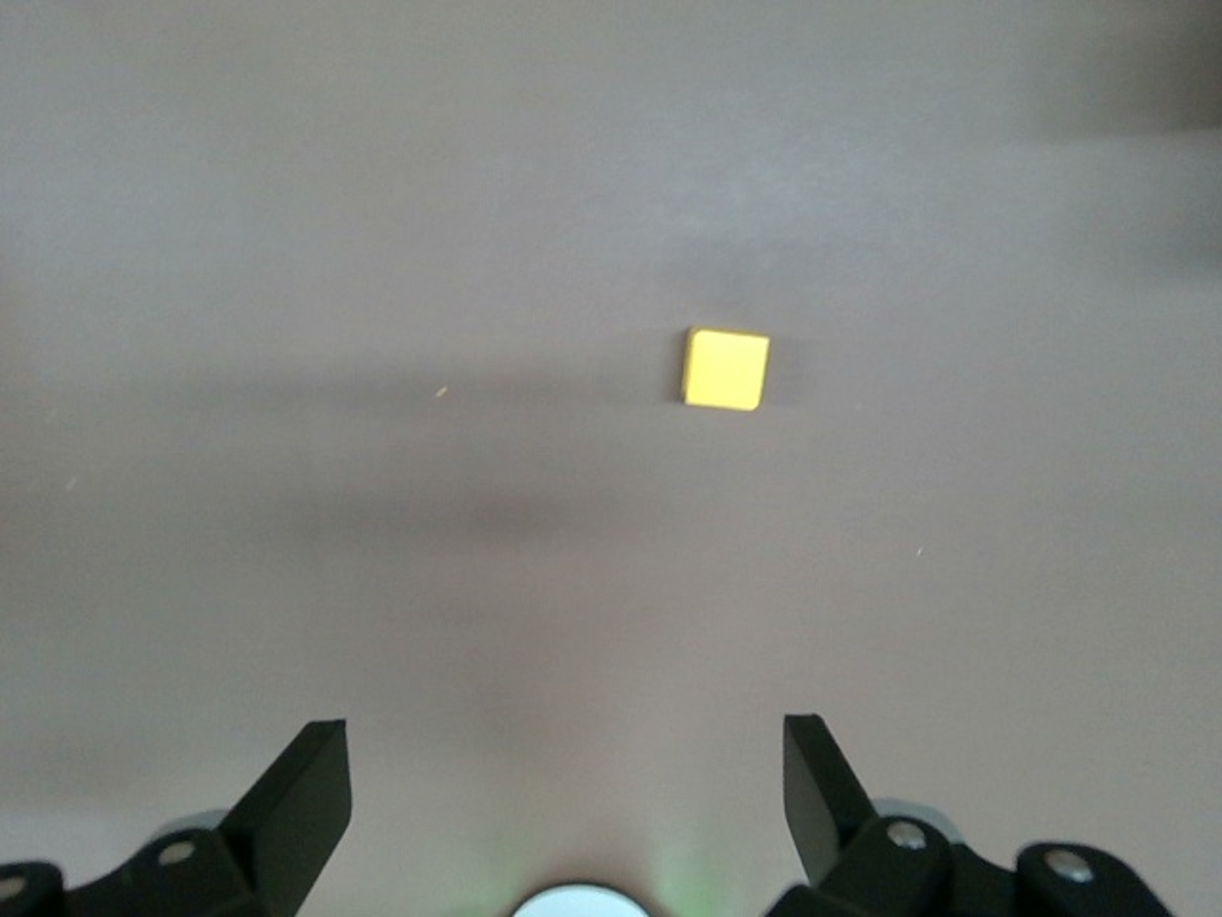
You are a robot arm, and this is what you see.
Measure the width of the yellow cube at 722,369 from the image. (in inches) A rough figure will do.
To fit around the yellow cube at 722,369, the fingers should spread 2 inches.
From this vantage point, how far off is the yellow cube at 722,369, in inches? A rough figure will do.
The camera sees the yellow cube at 722,369 at a depth of 20 inches.
